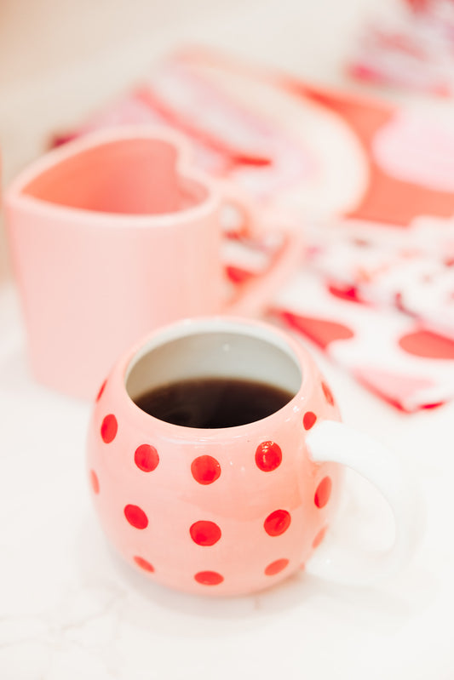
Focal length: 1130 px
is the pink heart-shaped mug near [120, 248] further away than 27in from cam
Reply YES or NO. NO.
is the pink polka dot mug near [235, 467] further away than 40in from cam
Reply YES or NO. NO.
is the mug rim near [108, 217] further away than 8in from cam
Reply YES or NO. YES.
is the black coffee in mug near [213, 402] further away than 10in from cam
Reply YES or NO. YES.
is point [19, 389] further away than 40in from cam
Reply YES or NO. NO.
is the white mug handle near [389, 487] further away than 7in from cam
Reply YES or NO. YES.
